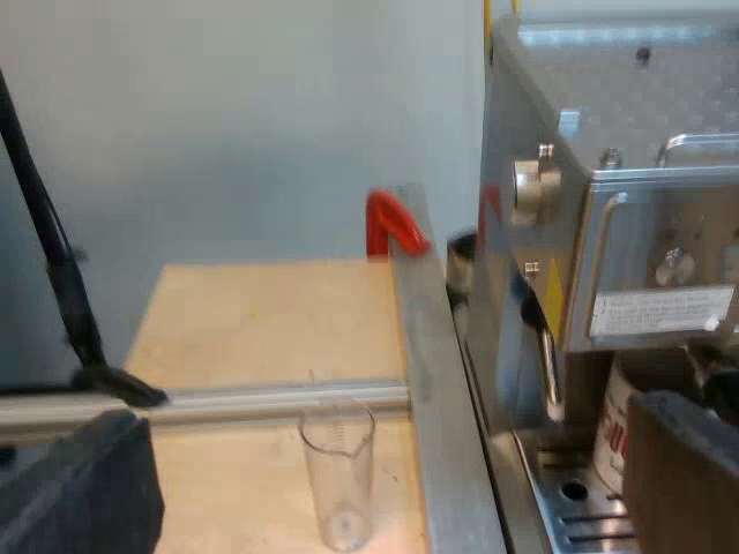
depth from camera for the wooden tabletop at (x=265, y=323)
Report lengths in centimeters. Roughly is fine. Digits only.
74
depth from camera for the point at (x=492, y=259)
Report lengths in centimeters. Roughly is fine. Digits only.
52
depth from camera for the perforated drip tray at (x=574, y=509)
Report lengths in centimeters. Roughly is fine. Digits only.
48
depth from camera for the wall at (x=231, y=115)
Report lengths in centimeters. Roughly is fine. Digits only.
103
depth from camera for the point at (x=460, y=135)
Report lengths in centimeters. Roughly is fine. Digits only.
106
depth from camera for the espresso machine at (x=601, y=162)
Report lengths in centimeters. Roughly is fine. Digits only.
31
